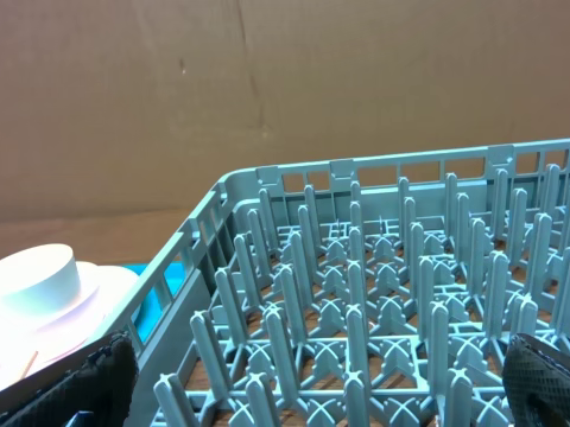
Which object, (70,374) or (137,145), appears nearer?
(70,374)

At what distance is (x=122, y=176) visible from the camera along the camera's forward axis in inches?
27.02

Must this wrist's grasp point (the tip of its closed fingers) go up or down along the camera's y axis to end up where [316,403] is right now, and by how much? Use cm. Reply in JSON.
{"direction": "down", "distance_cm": 10.3}

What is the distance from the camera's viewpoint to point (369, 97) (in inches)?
21.50

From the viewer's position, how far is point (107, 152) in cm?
67.1

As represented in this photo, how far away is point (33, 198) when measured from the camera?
2.457ft

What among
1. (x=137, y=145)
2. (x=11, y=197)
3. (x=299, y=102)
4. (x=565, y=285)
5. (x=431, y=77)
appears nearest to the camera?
(x=565, y=285)

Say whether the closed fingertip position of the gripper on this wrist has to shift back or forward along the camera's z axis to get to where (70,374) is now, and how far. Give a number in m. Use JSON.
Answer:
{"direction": "back", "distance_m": 0.019}

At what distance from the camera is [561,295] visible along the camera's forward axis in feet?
0.971

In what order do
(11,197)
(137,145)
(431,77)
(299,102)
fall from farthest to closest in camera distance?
(11,197), (137,145), (299,102), (431,77)

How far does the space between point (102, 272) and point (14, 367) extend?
4.61 inches

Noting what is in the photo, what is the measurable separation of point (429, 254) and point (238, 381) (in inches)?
9.58

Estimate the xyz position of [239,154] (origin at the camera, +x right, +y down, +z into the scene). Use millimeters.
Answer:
(-71, -94, 625)

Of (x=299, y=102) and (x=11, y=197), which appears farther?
(x=11, y=197)

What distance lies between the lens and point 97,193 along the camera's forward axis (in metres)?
0.714

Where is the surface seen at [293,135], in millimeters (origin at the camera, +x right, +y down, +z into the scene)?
(15, -119, 593)

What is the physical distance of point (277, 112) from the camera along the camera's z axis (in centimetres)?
58.2

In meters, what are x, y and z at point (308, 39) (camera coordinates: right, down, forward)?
(0.033, -0.240, 0.528)

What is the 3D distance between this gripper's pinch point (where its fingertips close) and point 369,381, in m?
0.220

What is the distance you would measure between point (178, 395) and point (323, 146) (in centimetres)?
42.1

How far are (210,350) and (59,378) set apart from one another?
22.8 cm

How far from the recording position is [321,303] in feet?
1.293

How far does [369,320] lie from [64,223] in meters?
0.610

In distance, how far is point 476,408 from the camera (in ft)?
0.774

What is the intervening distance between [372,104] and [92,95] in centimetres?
43.7

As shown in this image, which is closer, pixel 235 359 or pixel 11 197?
pixel 235 359

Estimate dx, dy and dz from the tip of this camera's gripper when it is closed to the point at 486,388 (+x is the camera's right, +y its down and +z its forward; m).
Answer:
(0.129, 0.085, 0.156)
